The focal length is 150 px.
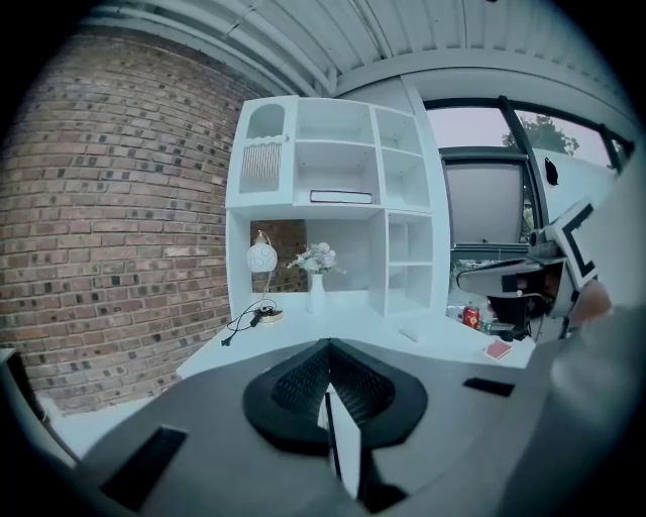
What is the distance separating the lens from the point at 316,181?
0.838 m

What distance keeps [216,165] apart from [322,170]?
0.633 m

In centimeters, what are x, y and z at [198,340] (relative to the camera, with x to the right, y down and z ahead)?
(-69.8, 43.5, 62.9)

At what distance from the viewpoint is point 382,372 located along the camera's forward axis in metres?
0.062

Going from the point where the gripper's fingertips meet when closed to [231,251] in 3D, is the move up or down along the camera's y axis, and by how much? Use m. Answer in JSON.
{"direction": "up", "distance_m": 0.094}

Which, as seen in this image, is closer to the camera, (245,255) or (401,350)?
(401,350)

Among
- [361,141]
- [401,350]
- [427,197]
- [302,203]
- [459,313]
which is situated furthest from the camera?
[459,313]

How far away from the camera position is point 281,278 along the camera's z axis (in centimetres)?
115.8

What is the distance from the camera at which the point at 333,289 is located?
4.065ft

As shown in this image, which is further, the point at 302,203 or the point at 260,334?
the point at 302,203

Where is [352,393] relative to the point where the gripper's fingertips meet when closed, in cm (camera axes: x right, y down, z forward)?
(0.9, 3.0, -3.3)

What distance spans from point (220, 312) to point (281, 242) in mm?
644

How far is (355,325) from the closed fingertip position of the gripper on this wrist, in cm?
54.3

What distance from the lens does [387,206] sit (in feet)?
2.076

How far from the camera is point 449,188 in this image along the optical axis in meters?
0.994

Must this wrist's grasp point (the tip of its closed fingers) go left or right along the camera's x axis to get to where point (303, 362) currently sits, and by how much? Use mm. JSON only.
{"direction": "left", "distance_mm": 21}

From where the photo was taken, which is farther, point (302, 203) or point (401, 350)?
point (302, 203)

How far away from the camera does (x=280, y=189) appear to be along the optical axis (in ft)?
1.889

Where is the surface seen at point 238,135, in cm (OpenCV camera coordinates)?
(-41.6, -59.7, 54.2)

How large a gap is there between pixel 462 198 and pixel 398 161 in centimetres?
76.8

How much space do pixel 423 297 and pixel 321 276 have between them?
1.850 ft

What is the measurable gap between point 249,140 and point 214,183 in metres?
0.335

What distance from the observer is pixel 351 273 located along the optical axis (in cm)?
118.0

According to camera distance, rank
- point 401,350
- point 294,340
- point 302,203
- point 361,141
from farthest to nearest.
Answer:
point 361,141, point 302,203, point 294,340, point 401,350

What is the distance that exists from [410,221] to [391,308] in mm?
489

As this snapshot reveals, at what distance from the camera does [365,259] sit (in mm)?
1131

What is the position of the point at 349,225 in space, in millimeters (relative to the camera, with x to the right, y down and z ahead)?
(186, -283, 1183)
